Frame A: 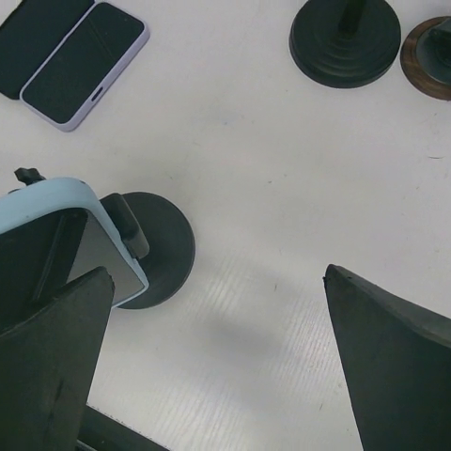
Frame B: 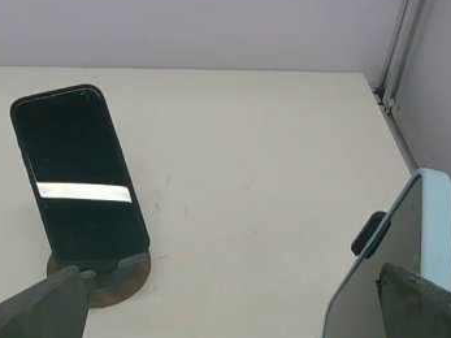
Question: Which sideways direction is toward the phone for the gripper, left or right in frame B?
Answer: left

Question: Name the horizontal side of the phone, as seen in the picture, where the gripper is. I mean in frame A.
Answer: right

